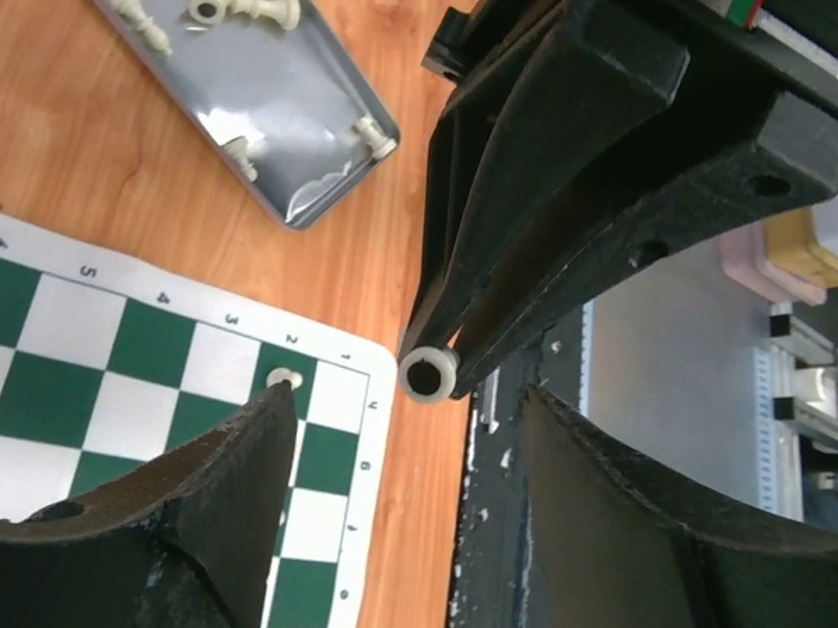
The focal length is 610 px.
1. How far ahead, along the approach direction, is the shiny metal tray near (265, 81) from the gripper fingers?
About 26.0 cm
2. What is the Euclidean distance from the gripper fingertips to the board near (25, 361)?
About 20.5 cm
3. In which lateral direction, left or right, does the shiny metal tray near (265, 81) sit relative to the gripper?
Left
